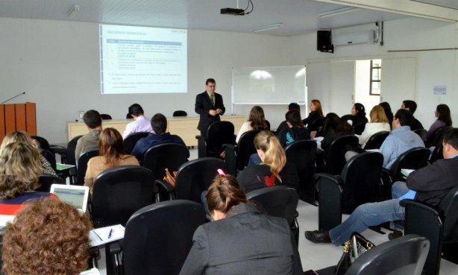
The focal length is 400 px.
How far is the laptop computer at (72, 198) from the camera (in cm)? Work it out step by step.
Edges: (50, 192), (88, 192)
Actual span ≈ 22.9 cm
Span in pixels = 88 − 50 = 38 px
Distance = focal length × actual span / span in pixels = 400 × 22.9 / 38 = 241.1 cm
